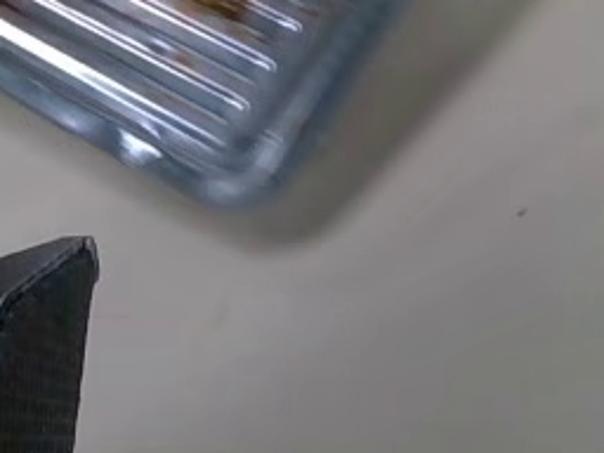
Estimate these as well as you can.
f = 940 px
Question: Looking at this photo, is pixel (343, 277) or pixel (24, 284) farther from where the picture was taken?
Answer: pixel (343, 277)

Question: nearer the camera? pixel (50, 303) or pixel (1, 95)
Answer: pixel (50, 303)

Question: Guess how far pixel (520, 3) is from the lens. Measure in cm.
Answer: 27.2

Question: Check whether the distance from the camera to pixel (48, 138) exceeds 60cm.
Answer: Nope

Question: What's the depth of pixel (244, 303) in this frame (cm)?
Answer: 22.1

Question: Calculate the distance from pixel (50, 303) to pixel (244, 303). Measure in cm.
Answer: 14.0

